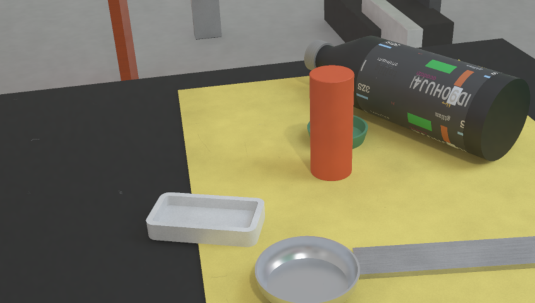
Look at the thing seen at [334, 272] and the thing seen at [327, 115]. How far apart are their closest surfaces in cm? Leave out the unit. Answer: 9.0
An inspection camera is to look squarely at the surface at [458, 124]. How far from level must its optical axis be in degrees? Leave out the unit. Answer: 2
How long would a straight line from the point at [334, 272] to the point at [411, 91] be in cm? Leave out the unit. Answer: 18.5
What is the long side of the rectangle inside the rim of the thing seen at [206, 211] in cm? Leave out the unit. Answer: 6.6
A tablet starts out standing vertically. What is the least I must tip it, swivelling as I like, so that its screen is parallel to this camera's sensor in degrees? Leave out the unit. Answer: 29
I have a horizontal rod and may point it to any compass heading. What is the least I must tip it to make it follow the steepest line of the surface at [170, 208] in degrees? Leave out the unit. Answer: 2
